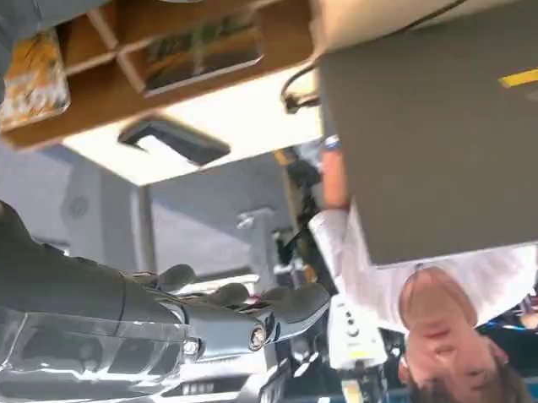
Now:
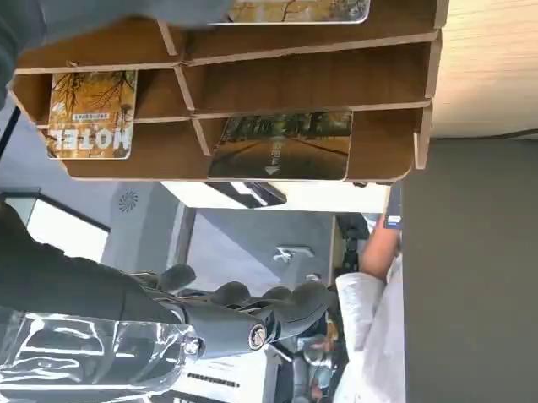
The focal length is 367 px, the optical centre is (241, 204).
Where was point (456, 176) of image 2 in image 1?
[370, 74]
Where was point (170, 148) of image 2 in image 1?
[105, 95]
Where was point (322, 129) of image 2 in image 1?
[233, 28]
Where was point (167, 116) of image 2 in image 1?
[93, 56]
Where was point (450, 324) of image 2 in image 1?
[392, 193]
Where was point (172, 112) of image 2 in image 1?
[97, 52]
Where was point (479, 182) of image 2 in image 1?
[389, 74]
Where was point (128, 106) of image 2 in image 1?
[54, 58]
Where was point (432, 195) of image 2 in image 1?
[354, 96]
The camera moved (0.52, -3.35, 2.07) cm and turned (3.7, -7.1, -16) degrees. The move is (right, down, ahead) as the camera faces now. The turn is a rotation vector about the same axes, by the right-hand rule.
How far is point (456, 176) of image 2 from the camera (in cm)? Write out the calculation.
Same point in image 1: (370, 74)
Lens distortion: small
Without the rotation = (370, 74) rotated by (-3.7, 7.1, 16) degrees = (450, 141)
Shift in y = 141 − 176 = -35 px
Pixels from centre = 141 − 204 = -63 px
Depth = (focal length × move down − pixels from centre × move ahead) / shift = (367 × (-3.35) − (-63) × 2.07) / (-35) = (-1229.45 − (-130.41)) / (-35) = -1099.04 / (-35) = 31.4 cm
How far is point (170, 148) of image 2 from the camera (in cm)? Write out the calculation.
Same point in image 1: (105, 95)
Lens distortion: small
Without the rotation = (105, 95) rotated by (-3.7, 7.1, 16) degrees = (186, 98)
Shift in y = 98 − 148 = -50 px
Pixels from centre = 98 − 204 = -106 px
Depth = (focal length × move down − pixels from centre × move ahead) / shift = (367 × (-3.35) − (-106) × 2.07) / (-50) = (-1229.45 − (-219.42)) / (-50) = -1010.03 / (-50) = 20.2 cm
